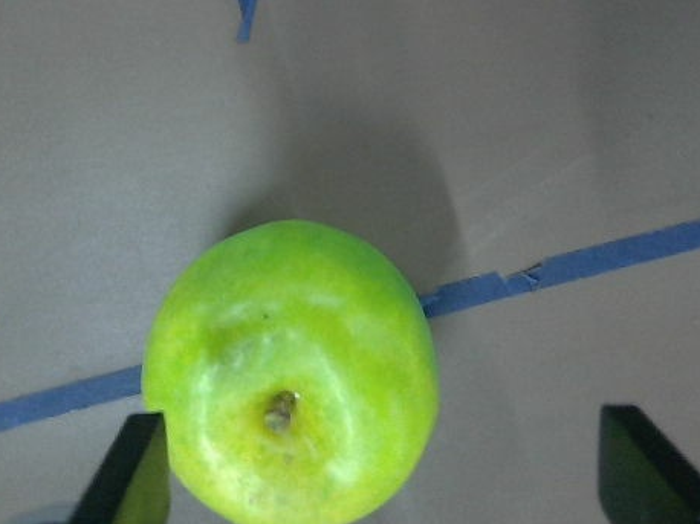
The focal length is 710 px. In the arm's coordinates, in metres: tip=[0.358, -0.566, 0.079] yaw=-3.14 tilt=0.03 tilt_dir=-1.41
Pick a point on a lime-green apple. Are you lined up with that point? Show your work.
Lime-green apple: pixel (289, 371)
Going straight down, the gripper lands at: (374, 403)
Offset right in the image: about -0.020 m
Offset up in the image: about 0.008 m
Image right, in the arm's axes = (cos(yaw), sin(yaw)) = (cos(-3.14), sin(-3.14)) = (-1.000, -0.002)
Image up, in the arm's axes = (-sin(yaw), cos(yaw)) = (0.002, -1.000)
Move = offset right * image right + offset up * image up = -0.020 * (-1.000, -0.002) + 0.008 * (0.002, -1.000) = (0.020, -0.008) m
Goal = tip + move = (0.358, -0.566) + (0.020, -0.008) = (0.378, -0.574) m
Distance to move = sqrt(0.020^2 + (-0.008)^2) = 0.022 m
Lined up (within 0.02 m)? 0.022 >= 0.02, so no
